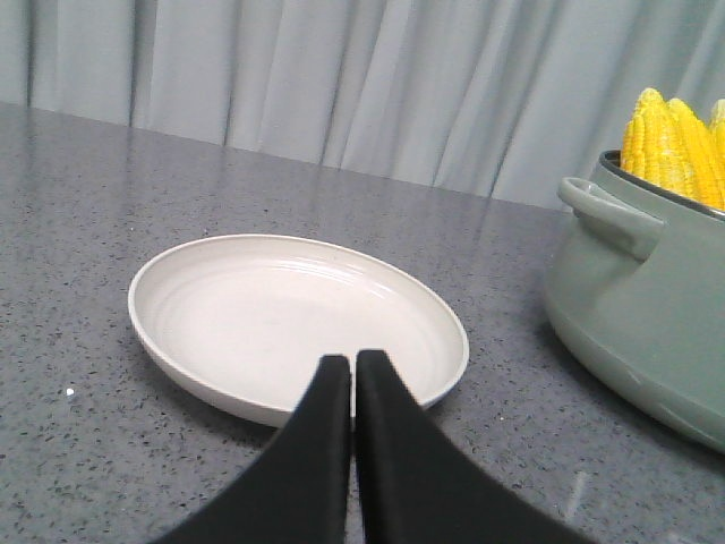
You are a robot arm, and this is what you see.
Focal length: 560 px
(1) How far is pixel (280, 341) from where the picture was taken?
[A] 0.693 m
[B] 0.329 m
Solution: B
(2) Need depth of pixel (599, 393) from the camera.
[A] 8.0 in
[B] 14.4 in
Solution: B
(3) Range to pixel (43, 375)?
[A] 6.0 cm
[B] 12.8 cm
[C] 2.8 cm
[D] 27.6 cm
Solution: D
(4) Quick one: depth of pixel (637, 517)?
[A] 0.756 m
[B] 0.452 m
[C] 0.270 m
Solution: C
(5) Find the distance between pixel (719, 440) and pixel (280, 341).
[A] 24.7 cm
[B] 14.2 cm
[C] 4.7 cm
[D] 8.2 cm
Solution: A
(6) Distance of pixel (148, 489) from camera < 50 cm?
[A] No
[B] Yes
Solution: B
